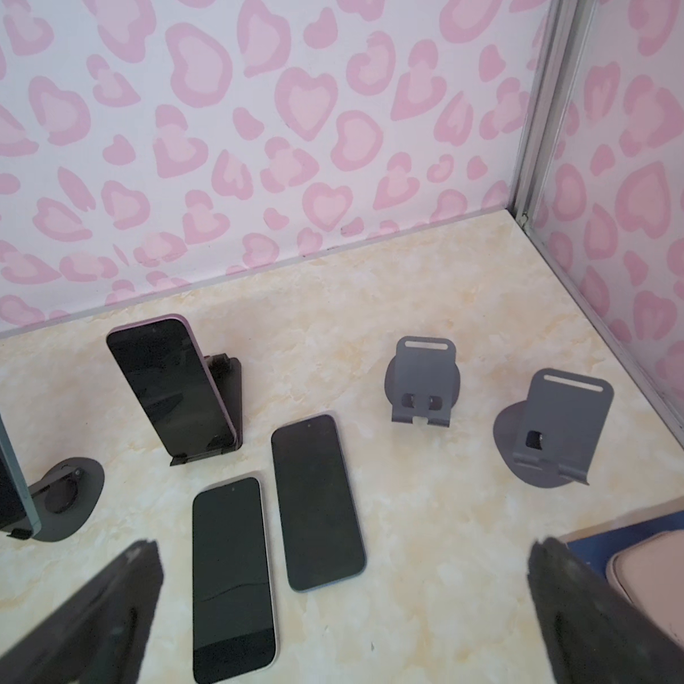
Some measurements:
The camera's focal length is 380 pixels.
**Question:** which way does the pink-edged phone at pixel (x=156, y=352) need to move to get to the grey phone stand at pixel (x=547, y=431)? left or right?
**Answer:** Right.

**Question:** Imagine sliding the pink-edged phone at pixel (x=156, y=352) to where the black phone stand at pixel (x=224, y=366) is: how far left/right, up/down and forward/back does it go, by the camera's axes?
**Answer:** Right 2.2 centimetres / down 1.9 centimetres / forward 12.7 centimetres.

